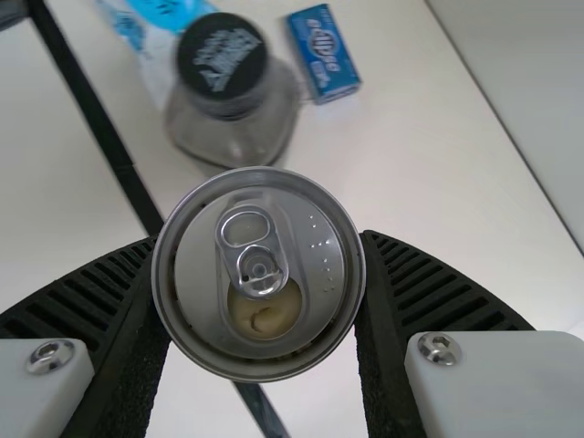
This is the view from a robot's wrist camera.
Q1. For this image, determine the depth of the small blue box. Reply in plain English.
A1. 11.8 inches or so.

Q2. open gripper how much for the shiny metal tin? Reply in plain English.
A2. Somewhere near 2.1 inches.

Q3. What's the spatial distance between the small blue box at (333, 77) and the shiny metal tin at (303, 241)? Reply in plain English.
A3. About 9.5 inches apart.

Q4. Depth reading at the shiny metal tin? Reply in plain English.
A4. About 3.7 inches.

